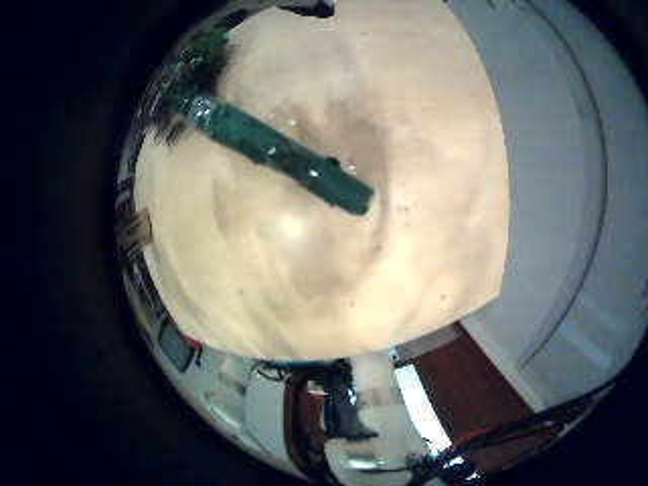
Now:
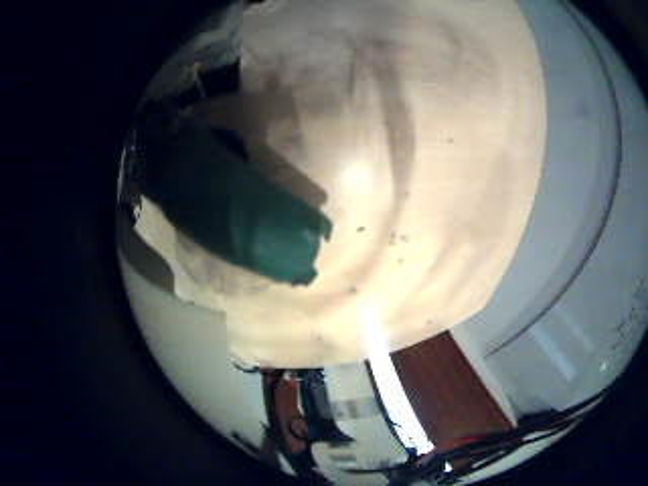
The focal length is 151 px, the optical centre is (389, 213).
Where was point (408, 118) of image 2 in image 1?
[398, 149]
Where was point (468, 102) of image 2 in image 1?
[429, 133]
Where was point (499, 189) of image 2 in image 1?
[465, 178]
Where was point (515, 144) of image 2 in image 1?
[470, 148]
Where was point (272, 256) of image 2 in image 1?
[349, 198]
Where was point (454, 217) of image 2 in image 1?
[435, 197]
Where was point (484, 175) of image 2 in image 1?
[450, 170]
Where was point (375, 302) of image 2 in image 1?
[394, 261]
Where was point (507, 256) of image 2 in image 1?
[499, 235]
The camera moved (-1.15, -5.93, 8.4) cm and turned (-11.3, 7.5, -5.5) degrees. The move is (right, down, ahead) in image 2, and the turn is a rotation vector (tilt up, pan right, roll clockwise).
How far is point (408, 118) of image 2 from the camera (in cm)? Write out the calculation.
In image 1: (398, 149)
Lens distortion: too large to triangulate
Depth by eye ~ 7.3 cm
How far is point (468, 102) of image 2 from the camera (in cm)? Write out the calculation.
In image 1: (429, 133)
Lens distortion: too large to triangulate
Depth by eye ~ 7.8 cm
